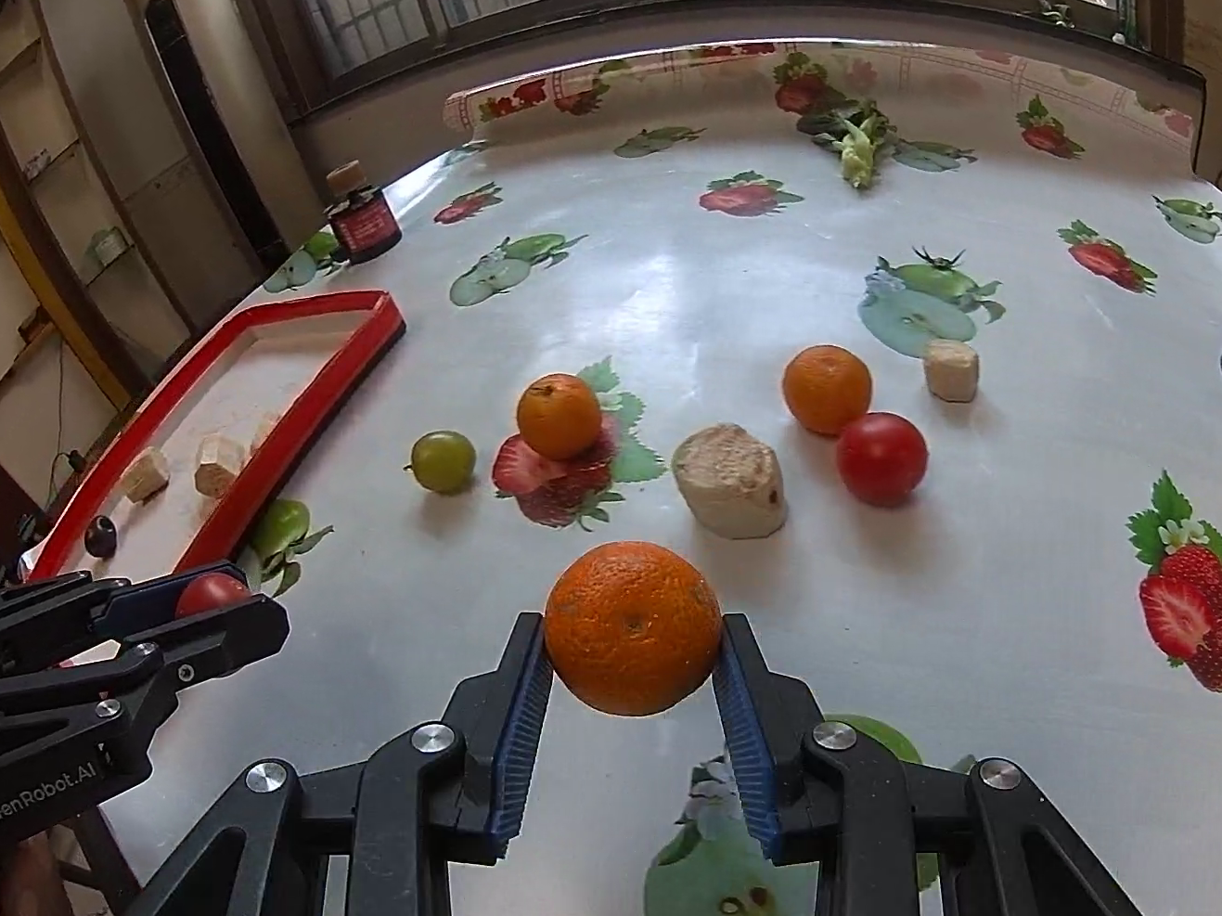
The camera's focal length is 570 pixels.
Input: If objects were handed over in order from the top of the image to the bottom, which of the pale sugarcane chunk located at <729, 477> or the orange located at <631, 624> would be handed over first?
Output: the pale sugarcane chunk
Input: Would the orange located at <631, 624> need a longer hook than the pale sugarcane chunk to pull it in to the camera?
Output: no
